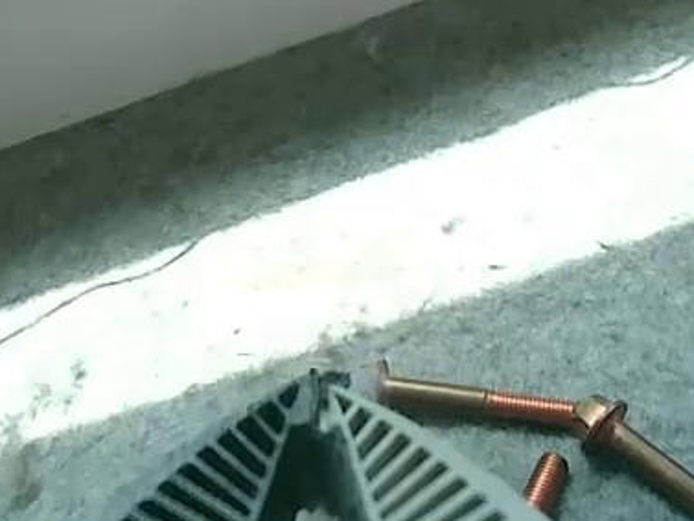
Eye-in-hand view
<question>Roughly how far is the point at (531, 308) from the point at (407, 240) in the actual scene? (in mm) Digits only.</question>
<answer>64</answer>
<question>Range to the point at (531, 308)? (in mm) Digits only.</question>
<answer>308</answer>
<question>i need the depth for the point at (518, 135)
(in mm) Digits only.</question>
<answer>376</answer>
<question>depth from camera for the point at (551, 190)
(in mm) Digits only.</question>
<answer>347</answer>
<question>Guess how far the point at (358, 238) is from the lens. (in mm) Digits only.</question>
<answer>353</answer>
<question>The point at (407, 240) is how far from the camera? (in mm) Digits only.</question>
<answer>346</answer>
